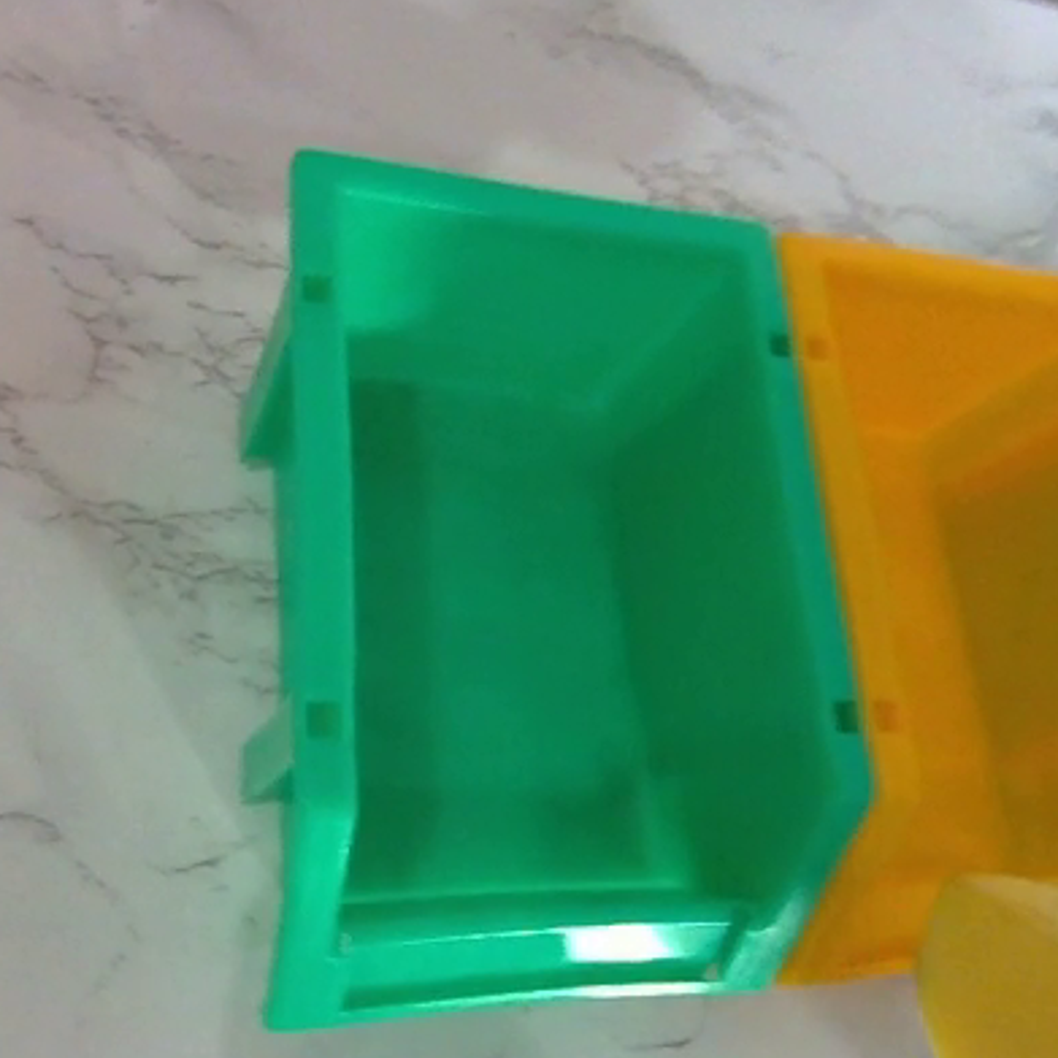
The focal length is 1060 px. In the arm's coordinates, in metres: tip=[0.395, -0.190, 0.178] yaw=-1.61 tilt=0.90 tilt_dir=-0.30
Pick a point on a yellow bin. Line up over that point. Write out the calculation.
Yellow bin: at (1056, 675)
Going straight down, the gripper lands at: (178, 949)
Offset right in the image ≈ 0.239 m
Offset up in the image ≈ 0.079 m
Image right, in the arm's axes = (cos(yaw), sin(yaw)) = (cos(-1.61), sin(-1.61)) = (-0.039, -0.999)
Image up, in the arm's axes = (-sin(yaw), cos(yaw)) = (0.999, -0.039)
Move = offset right * image right + offset up * image up = 0.239 * (-0.039, -0.999) + 0.079 * (0.999, -0.039) = (0.070, -0.242) m
Goal = tip + move = (0.395, -0.190) + (0.070, -0.242) = (0.465, -0.432) m
Length of the move = sqrt(0.070^2 + (-0.242)^2) = 0.252 m
Lined up already (within 0.02 m)? 0.252 >= 0.02, so no
